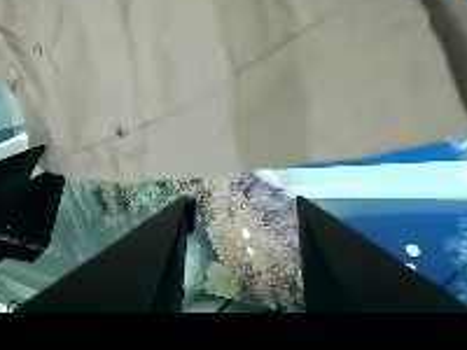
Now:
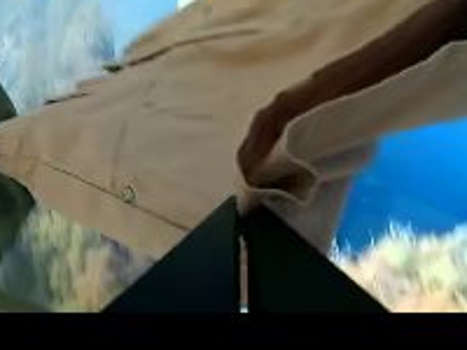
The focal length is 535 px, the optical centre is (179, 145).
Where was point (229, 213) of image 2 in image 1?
on the gripper
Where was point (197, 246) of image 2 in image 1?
on the gripper
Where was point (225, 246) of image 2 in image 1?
on the gripper
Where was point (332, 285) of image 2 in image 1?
on the gripper
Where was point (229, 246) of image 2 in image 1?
on the gripper
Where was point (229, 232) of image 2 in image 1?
on the gripper
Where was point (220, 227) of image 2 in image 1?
on the gripper
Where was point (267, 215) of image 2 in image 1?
on the gripper
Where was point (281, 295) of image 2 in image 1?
on the gripper
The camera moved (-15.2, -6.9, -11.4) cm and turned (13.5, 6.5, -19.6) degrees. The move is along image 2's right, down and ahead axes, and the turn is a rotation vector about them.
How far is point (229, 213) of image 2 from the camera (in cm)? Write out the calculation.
Match in image 1: it moves with the camera, so can't triangulate
Depth by eye ~ 14.8 cm
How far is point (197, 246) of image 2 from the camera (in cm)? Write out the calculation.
Match in image 1: it moves with the camera, so can't triangulate
Depth by eye ~ 12.5 cm
